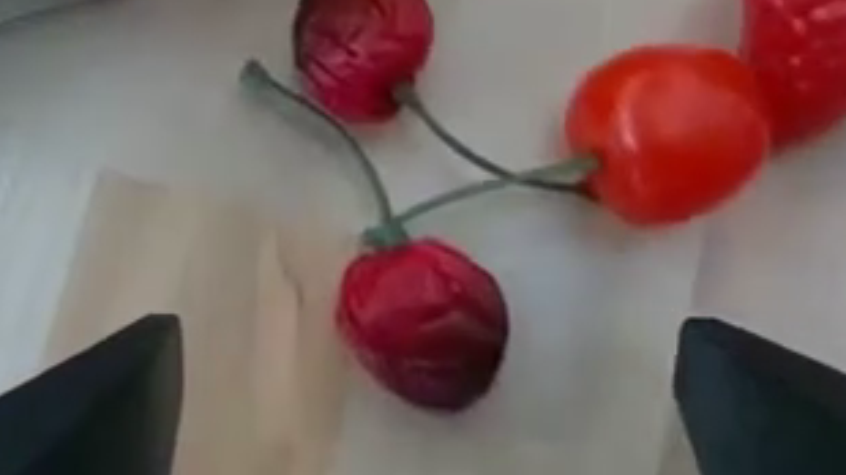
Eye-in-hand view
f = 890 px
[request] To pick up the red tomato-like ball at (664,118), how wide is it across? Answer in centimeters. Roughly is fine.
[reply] ~2cm
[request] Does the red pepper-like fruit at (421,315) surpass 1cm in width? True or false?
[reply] true
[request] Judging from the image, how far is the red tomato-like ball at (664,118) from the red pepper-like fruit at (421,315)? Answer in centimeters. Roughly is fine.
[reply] ~4cm
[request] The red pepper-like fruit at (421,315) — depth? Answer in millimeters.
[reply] ~110mm
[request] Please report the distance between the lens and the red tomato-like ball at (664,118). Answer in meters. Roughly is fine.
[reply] ~0.11m
